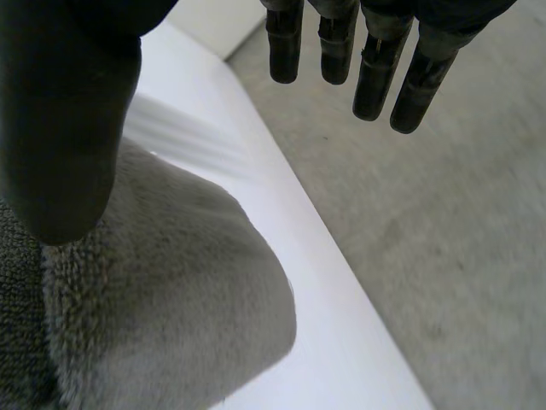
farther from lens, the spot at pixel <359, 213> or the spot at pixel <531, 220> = spot at pixel <359, 213>
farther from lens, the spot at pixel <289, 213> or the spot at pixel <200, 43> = spot at pixel <200, 43>
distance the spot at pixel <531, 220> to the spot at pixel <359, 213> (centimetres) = 27.3
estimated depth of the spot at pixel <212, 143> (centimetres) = 50.2
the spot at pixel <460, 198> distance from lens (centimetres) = 57.3
